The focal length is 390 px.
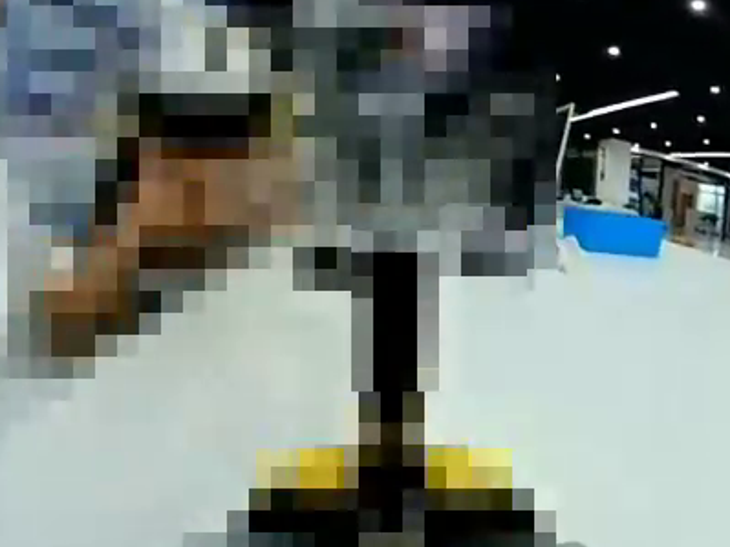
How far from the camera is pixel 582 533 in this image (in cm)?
10.7

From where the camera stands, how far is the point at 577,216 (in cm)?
79.3

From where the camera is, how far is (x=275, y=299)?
1.277 ft

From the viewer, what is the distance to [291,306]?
37.1 cm

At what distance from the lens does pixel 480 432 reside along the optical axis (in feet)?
0.593

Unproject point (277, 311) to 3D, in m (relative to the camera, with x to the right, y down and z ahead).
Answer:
(-0.083, 0.036, 0.354)

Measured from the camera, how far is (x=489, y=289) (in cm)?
44.1

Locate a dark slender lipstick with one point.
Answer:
(392, 321)

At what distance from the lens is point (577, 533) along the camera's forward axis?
0.107m

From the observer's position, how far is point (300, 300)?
1.261 ft
